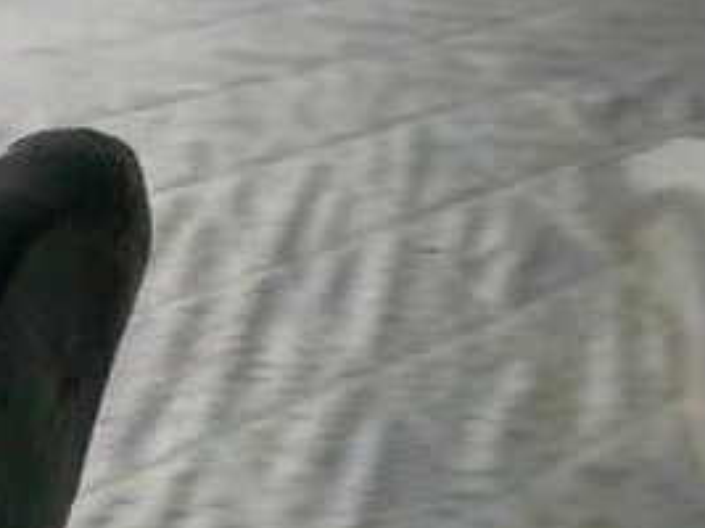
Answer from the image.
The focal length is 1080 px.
Does point (228,101) fall at a range of less than 170 cm from the camera? (Y/N) Y
Does point (246,360) fall at a range of less than 30 cm from the camera? (Y/N) N
Does point (569,17) fall at a range of less than 40 cm from the camera? (Y/N) N
Does point (695,167) fall at a range of less than 30 cm from the camera? (Y/N) N
Does point (516,88) fall at a range of less than 100 cm from the camera? (Y/N) Y
Does point (516,304) fall at a range of less than 150 cm from the camera? (Y/N) Y
How far does the camera sit from point (500,455) (centimeters)? Round it. About 55 cm from the camera.
